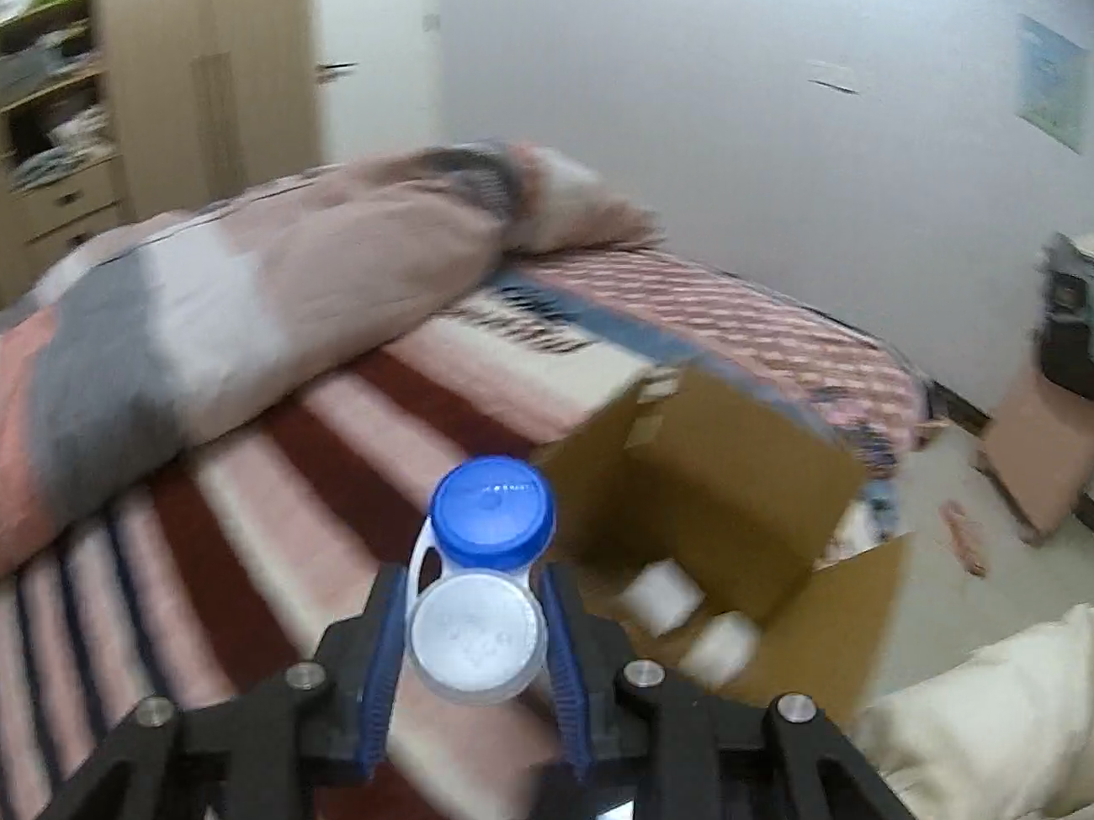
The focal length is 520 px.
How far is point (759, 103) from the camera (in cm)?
137.2
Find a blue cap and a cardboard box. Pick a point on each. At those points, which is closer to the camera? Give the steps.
Blue cap: at (491, 510), depth ≈ 13.8 cm
Cardboard box: at (687, 471), depth ≈ 31.6 cm
Comparison: 13.8 < 31.6
Closer to the camera: blue cap
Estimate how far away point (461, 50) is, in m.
2.28
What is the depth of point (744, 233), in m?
1.72
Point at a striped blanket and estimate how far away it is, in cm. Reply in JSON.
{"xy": [211, 578], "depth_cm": 39.9}
